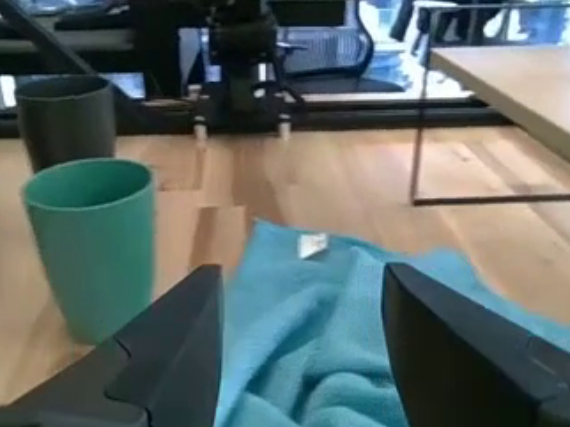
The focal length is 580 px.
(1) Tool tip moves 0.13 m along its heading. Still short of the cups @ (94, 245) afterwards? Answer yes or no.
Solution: yes
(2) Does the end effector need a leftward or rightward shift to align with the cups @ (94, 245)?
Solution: From what I can see, left.
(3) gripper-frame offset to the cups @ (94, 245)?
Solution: Shift 0.103 m to the left, 0.088 m down and 0.200 m forward.
